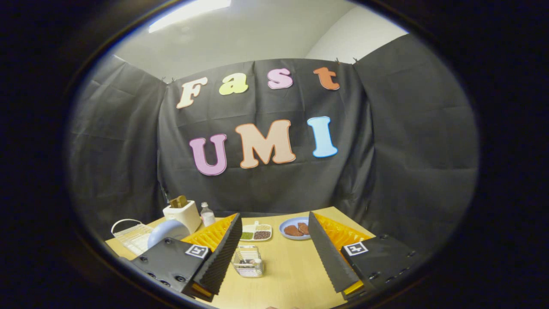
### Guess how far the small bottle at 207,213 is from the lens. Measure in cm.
The small bottle at 207,213 sits about 51.7 centimeters away.

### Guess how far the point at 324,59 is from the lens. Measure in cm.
The point at 324,59 sits about 104.3 centimeters away.

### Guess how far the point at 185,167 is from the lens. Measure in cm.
The point at 185,167 sits about 88.3 centimeters away.

